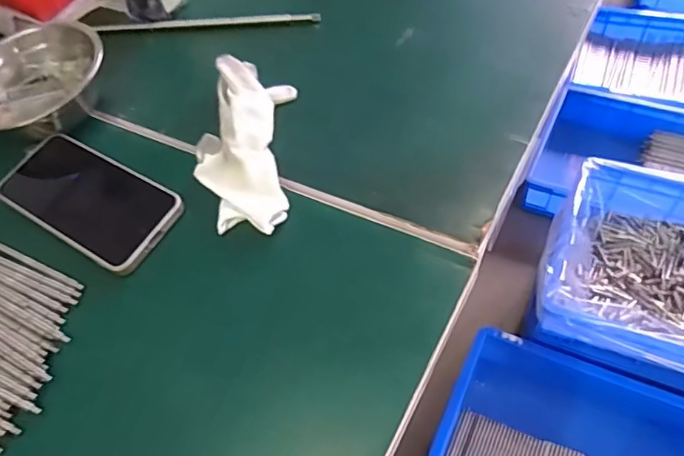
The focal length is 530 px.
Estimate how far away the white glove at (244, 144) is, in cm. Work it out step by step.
Endpoints: (231, 55), (219, 235)
Actual size ≈ 14.6 cm
Size in pixels = √((231 - 219)² + (235 - 55)²) = 180 px
Depth = focal length · actual size / size in pixels = 530 · 14.6 / 180 = 43.0 cm
